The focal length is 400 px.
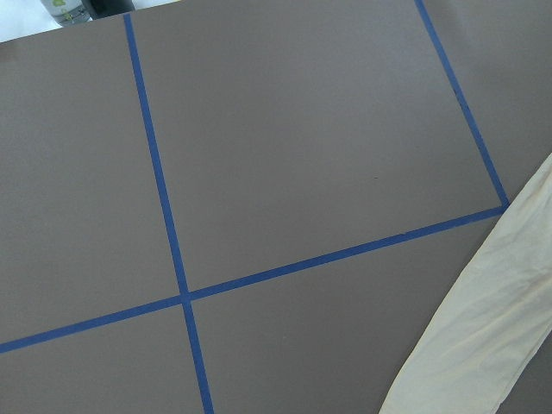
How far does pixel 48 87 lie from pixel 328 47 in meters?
0.377

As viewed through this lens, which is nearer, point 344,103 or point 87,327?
point 87,327

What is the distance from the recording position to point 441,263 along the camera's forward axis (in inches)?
18.65

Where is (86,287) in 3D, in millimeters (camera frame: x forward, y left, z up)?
(466, 221, -91)

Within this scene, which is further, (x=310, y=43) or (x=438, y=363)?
(x=310, y=43)

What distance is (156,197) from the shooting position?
494mm

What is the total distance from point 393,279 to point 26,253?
1.429 ft

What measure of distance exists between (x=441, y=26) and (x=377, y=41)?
3.68 inches

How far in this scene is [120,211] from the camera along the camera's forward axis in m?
0.489

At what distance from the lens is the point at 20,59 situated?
0.541 m

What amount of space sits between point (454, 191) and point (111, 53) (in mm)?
484

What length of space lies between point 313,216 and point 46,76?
0.402m

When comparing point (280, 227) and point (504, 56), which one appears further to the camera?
point (504, 56)

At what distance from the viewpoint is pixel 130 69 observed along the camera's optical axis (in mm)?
537

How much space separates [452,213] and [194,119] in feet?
1.127

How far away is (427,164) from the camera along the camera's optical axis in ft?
1.653

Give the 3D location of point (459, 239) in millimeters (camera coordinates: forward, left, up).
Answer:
(481, -219, -36)

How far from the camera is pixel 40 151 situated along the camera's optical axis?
0.508m

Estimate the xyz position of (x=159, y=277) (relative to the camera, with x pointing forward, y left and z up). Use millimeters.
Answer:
(469, 136, -79)

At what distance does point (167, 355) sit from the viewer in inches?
17.64

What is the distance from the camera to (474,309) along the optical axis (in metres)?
0.457
